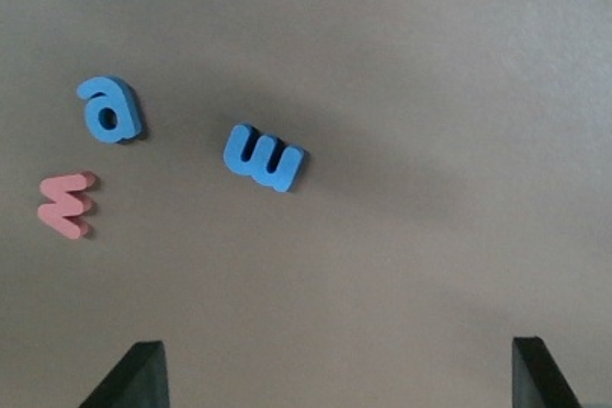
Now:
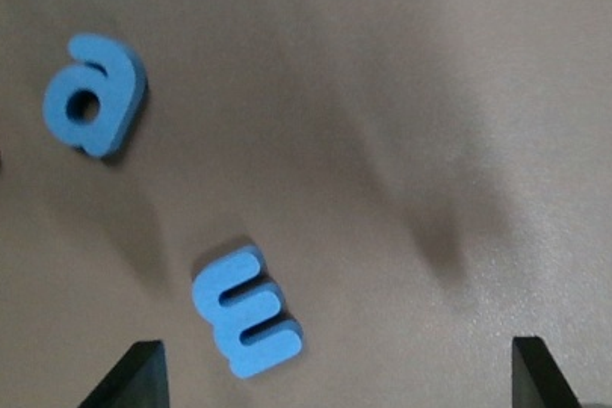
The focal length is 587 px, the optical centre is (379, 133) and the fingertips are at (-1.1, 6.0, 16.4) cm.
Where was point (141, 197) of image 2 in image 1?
[170, 144]
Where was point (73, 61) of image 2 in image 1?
[85, 99]
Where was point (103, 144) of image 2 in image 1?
[131, 130]
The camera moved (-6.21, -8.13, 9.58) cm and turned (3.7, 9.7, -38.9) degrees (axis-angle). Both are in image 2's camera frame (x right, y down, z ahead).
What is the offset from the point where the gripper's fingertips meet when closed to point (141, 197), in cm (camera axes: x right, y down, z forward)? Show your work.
In image 1: (170, 144)
Lens distortion: small
Without the rotation = (170, 144) rotated by (-3.7, -9.7, 38.9) degrees = (89, 4)
Shift in y = 4 - 197 = -193 px
Pixels from centre = 4 - 133 = -129 px
Depth = (focal length × move down - pixels from centre × move ahead) / shift = (587 × (-8.13) - (-129) × 9.58) / (-193) = (-4772.31 - (-1235.82)) / (-193) = -3536.49 / (-193) = 18.3 cm
Right of the camera = (x - centre x) × depth / focal length = (141 - 379) × 18.3 / 587 = -7.4 cm
Down from the camera = (y - centre y) × depth / focal length = (197 - 133) × 18.3 / 587 = 2.0 cm
From the fingertips = (right, down, depth) - fingertips = (-7.4, 2.0, 18.3) - (-1.1, 6.0, 16.4) = (-6.3, -4.0, 1.9) cm
Between the fingers? no
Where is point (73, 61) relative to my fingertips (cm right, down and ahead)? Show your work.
In image 1: (85, 99)
Lens distortion: small
Without the rotation = (85, 99) rotated by (-3.7, -9.7, 38.9) degrees = (46, -93)
Shift in y = -93 - 61 = -154 px
Pixels from centre = -93 - 133 = -226 px
Depth = (focal length × move down - pixels from centre × move ahead) / shift = (587 × (-8.13) - (-226) × 9.58) / (-154) = (-4772.31 - (-2165.08)) / (-154) = -2607.23 / (-154) = 16.9 cm
Right of the camera = (x - centre x) × depth / focal length = (73 - 379) × 16.9 / 587 = -8.8 cm
Down from the camera = (y - centre y) × depth / focal length = (61 - 133) × 16.9 / 587 = -2.1 cm
From the fingertips = (right, down, depth) - fingertips = (-8.8, -2.1, 16.9) - (-1.1, 6.0, 16.4) = (-7.7, -8.1, 0.5) cm
Between the fingers? no
